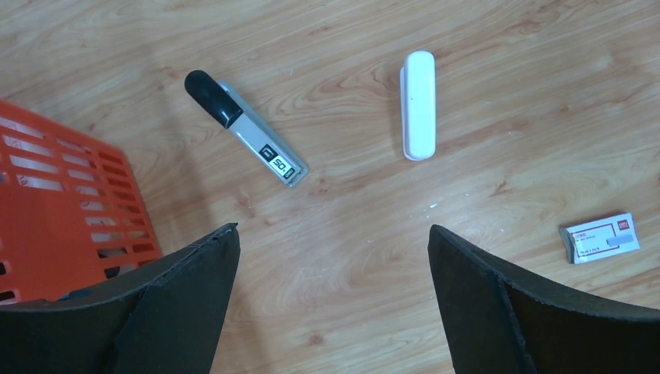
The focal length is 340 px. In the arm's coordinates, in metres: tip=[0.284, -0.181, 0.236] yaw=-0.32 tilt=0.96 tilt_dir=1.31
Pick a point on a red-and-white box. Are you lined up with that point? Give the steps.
Red-and-white box: at (603, 238)
Going straight down, the gripper lands at: (349, 219)
Gap right in the image: about 0.265 m
Gap up in the image: about -0.015 m
Image right, in the arm's axes = (cos(yaw), sin(yaw)) = (cos(-0.32), sin(-0.32)) = (0.949, -0.315)
Image up, in the arm's axes = (-sin(yaw), cos(yaw)) = (0.315, 0.949)
Move = gap right * image right + gap up * image up = 0.265 * (0.949, -0.315) + (-0.015) * (0.315, 0.949) = (0.247, -0.098) m
Target = tip + move = (0.284, -0.181) + (0.247, -0.098) = (0.531, -0.279) m
Distance to move = sqrt(0.247^2 + (-0.098)^2) = 0.266 m
Lined up (within 0.02 m)? 0.266 >= 0.02, so no
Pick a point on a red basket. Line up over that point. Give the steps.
Red basket: at (76, 231)
Going straight down, the gripper lands at: (349, 219)
Gap right in the image: about -0.212 m
Gap up in the image: about -0.011 m
Image right, in the arm's axes = (cos(yaw), sin(yaw)) = (cos(-0.32), sin(-0.32)) = (0.949, -0.315)
Image up, in the arm's axes = (-sin(yaw), cos(yaw)) = (0.315, 0.949)
Move = gap right * image right + gap up * image up = -0.212 * (0.949, -0.315) + (-0.011) * (0.315, 0.949) = (-0.205, 0.056) m
Target = tip + move = (0.284, -0.181) + (-0.205, 0.056) = (0.079, -0.125) m
Distance to move = sqrt((-0.205)^2 + 0.056^2) = 0.213 m
Already lined up (within 0.02 m)? 0.213 >= 0.02, so no
